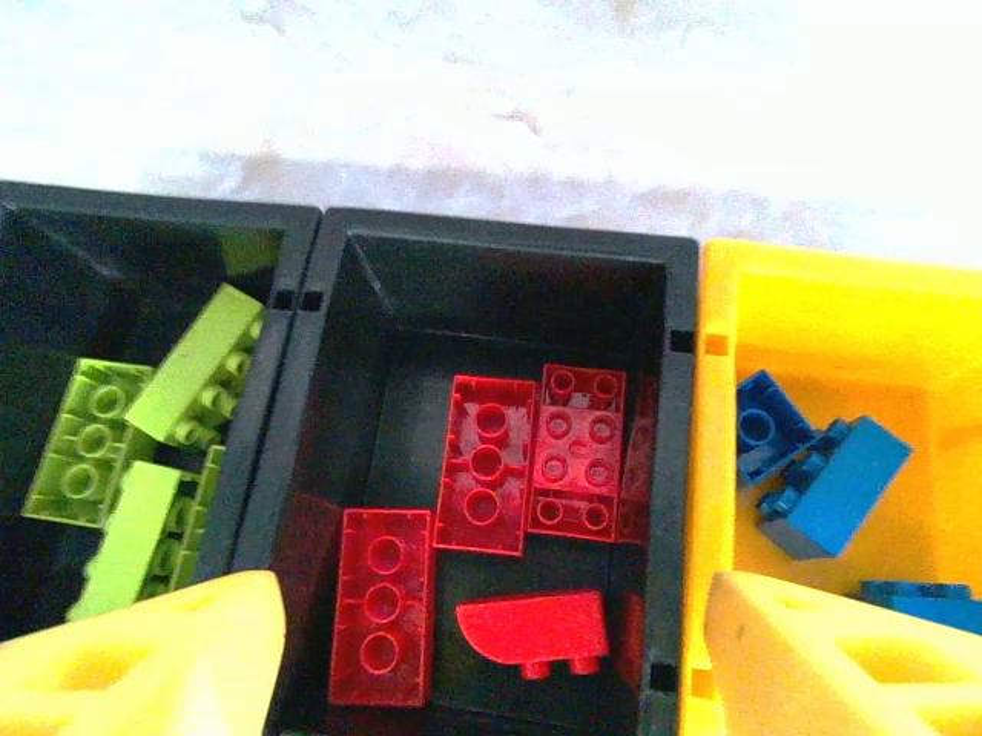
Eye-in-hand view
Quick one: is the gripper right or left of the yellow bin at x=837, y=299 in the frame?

left

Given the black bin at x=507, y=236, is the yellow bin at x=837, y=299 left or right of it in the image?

right

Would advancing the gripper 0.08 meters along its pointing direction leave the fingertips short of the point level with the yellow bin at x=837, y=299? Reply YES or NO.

YES

